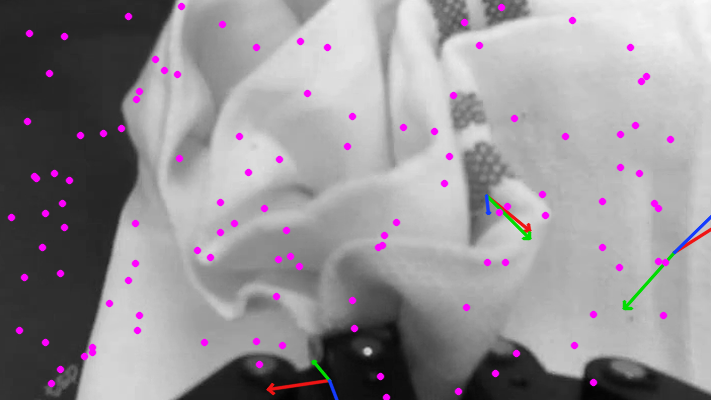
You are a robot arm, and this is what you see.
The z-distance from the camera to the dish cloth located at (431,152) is 15.1 cm.
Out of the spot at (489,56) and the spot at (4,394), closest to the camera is the spot at (489,56).
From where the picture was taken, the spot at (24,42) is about 19.0 cm away.
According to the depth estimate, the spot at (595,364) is 13.1 cm from the camera.
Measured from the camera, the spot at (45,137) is 19.6 cm away.
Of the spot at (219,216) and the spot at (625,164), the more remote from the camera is the spot at (625,164).
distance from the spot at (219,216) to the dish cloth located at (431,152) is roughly 4.6 cm
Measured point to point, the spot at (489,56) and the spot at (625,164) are 4.3 cm apart.
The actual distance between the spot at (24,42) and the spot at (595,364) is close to 15.7 cm.
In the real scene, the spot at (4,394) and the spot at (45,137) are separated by 7.6 cm, point to point.
